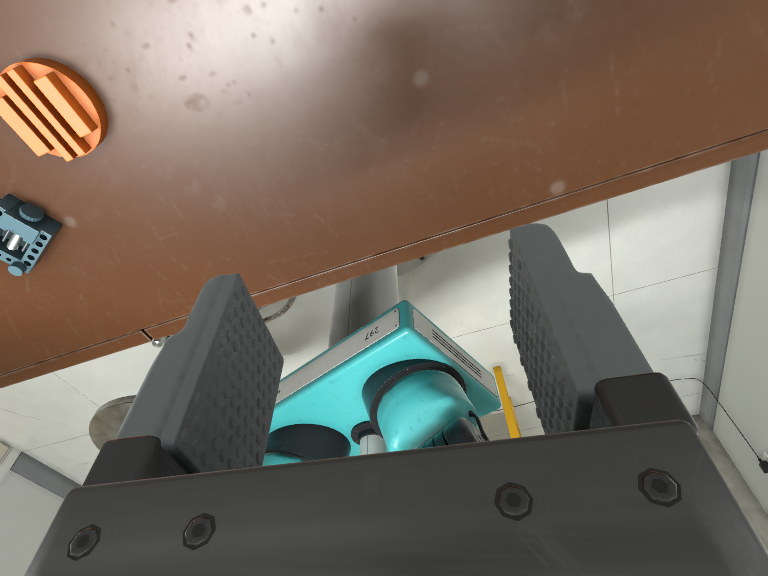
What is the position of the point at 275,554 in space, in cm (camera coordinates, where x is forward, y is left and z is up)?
(5.8, 1.4, -3.5)

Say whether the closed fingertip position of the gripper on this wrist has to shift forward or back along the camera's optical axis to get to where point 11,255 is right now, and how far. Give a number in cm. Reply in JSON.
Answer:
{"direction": "forward", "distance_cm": 24.3}

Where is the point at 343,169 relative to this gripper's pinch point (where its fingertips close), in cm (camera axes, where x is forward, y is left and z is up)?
(21.6, 3.1, 9.6)

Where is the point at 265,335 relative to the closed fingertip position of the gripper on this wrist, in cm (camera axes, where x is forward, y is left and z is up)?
(0.3, 3.5, -1.0)

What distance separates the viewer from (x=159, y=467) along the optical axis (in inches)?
3.28

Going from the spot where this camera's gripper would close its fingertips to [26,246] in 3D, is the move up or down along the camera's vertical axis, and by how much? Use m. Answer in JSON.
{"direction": "up", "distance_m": 0.039}

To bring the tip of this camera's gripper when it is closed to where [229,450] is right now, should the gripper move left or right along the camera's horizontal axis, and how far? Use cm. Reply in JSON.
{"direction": "left", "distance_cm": 3.5}

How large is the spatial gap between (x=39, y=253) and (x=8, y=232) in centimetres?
2.9

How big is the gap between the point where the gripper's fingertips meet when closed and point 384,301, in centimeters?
93.3

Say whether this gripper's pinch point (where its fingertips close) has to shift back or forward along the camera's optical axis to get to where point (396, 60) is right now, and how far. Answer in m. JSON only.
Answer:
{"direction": "forward", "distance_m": 0.167}

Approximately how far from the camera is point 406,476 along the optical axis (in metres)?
0.06

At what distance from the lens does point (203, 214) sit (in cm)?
37.2

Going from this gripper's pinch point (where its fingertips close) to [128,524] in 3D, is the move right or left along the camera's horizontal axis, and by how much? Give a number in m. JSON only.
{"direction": "left", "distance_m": 0.037}

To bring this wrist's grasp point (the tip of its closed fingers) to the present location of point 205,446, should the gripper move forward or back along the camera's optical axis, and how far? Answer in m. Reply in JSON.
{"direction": "back", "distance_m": 0.037}

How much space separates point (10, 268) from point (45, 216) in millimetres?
54

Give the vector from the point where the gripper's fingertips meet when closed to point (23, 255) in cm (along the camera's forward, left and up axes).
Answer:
(25.0, 30.6, 3.2)

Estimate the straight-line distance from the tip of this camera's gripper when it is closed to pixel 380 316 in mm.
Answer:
659

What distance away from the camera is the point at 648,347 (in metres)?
1.98

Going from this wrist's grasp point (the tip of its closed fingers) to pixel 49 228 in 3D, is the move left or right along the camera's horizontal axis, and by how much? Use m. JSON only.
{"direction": "left", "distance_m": 0.271}

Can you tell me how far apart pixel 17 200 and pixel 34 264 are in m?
0.06
